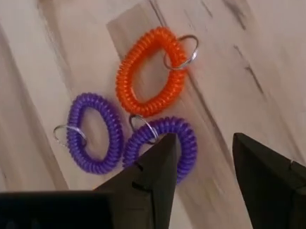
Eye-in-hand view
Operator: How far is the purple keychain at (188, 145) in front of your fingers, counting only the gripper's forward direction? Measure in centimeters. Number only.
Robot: 2.9
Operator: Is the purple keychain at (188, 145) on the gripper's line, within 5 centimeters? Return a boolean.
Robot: true
